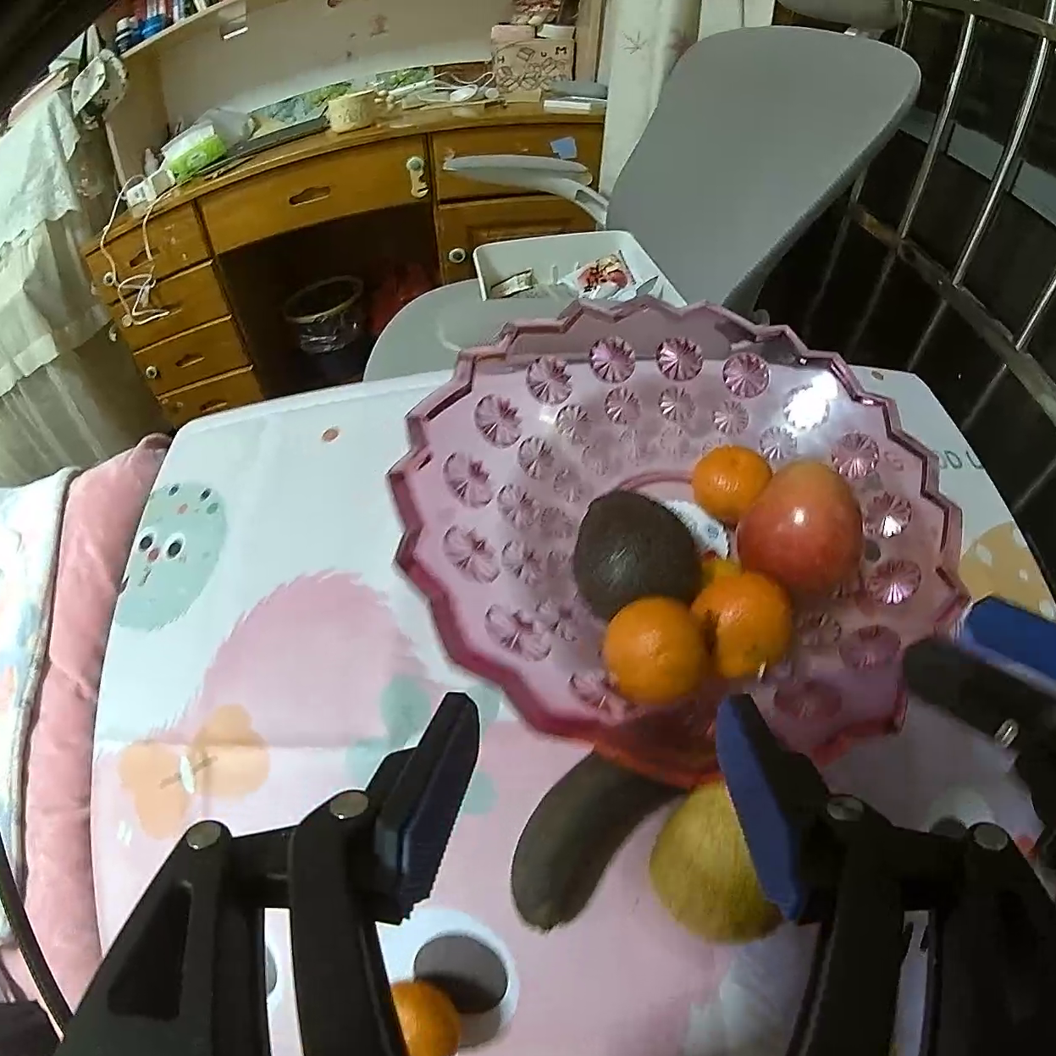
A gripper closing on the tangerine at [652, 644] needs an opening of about 3.6 centimeters.
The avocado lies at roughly 21.2 centimeters from the camera.
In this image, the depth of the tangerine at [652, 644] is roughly 18.1 centimeters.
